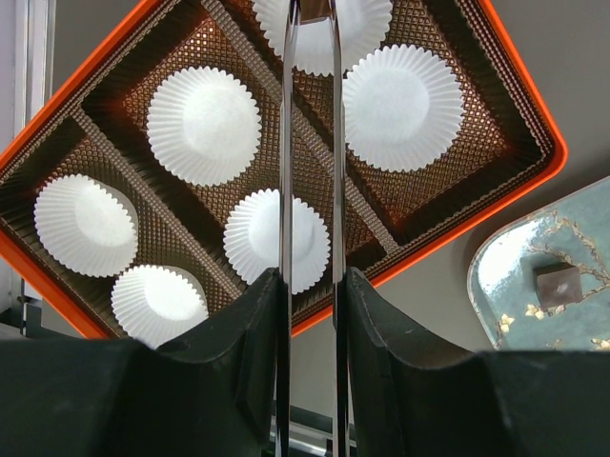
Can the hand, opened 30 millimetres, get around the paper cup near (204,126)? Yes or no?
no

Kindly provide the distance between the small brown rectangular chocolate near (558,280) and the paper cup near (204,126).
263 millimetres

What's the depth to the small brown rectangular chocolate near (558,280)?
253 millimetres

